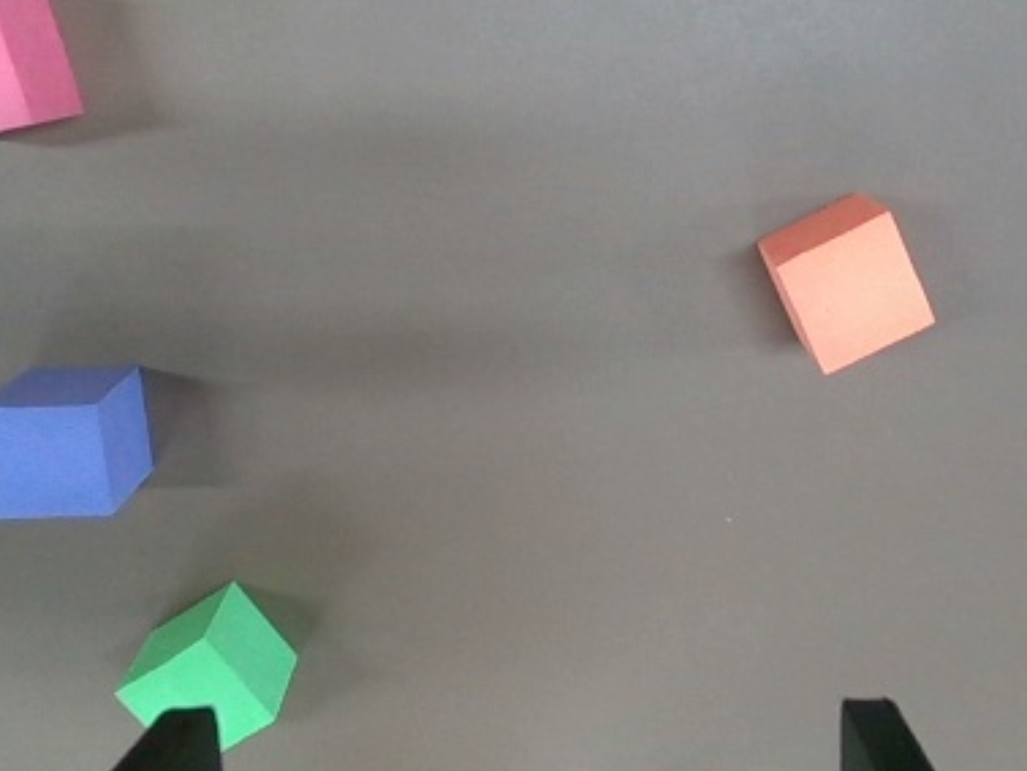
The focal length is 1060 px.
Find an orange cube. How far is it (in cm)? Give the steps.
Position in the image: (840, 264)
Endpoints: (814, 212), (879, 349)
Size in the image = sqrt((879 - 814)**2 + (349 - 212)**2) = 152 px
True size ~ 7.8 cm
Distance from the camera = focal length * true size / size in the image = 1060 * 7.8 / 152 = 54.4 cm
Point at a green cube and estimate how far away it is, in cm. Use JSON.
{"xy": [218, 658], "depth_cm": 54.3}
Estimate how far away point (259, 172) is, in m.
0.533
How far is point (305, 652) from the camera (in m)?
0.614
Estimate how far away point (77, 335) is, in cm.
55.3
